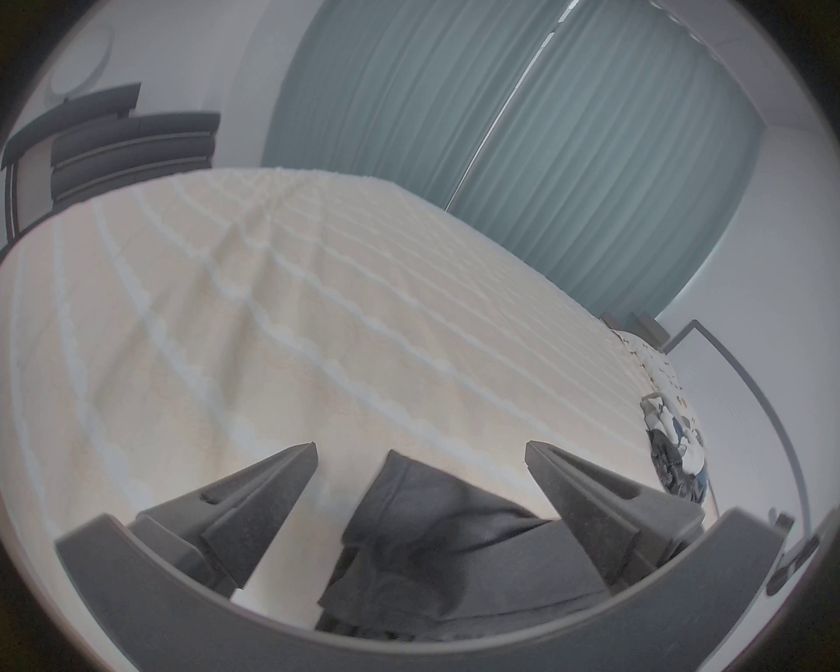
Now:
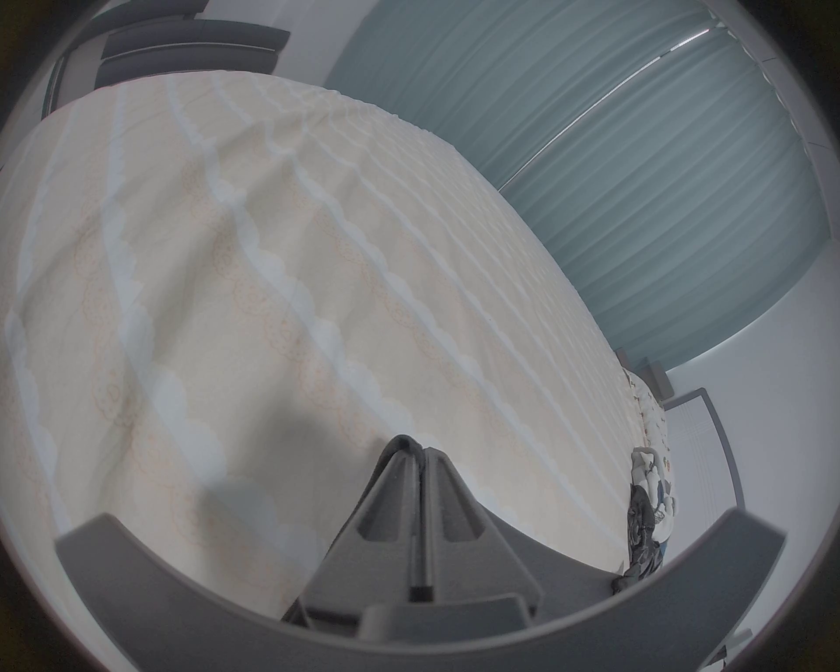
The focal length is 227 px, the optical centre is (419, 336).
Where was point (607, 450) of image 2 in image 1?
[607, 405]
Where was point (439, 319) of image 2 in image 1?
[411, 338]
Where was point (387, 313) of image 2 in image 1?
[371, 344]
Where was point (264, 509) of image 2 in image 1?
[321, 484]
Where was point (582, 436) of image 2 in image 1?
[572, 398]
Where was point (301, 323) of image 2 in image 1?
[315, 365]
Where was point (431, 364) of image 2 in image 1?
[412, 371]
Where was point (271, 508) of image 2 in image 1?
[325, 483]
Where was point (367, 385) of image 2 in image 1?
[370, 394]
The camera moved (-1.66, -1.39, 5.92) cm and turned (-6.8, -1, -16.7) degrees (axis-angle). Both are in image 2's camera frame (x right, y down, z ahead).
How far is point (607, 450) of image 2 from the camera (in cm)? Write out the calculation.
Match in image 1: (607, 405)
Lens distortion: too large to triangulate
Estimated depth ≈ 32.1 cm
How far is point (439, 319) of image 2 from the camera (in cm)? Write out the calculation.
Match in image 1: (411, 338)
Lens distortion: small
Without the rotation = (411, 338) rotated by (6.8, 1, 16.7) degrees = (419, 310)
Shift in x = 419 − 439 = -20 px
Pixels from centre = 419 − 419 = 0 px
Depth = (focal length × move right − pixels from centre × move ahead) / shift = (227 × (-1.66) − 0 × 5.92) / (-20) = (-376.82 − 0) / (-20) = -376.82 / (-20) = 18.8 cm
